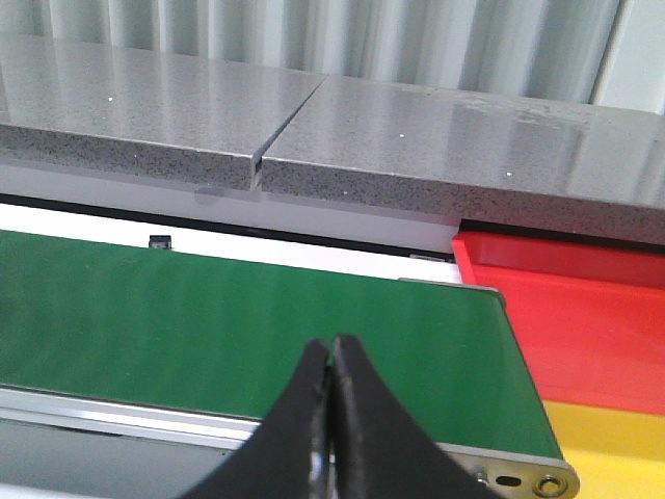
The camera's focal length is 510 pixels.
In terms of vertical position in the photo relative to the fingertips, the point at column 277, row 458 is further down.
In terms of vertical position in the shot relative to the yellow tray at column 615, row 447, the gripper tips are further up.
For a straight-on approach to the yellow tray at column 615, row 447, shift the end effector 18.1 centimetres to the right and 17.4 centimetres down.
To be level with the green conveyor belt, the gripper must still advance 16.8 centimetres.
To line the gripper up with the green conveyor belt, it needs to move 13.6 centimetres to the left.
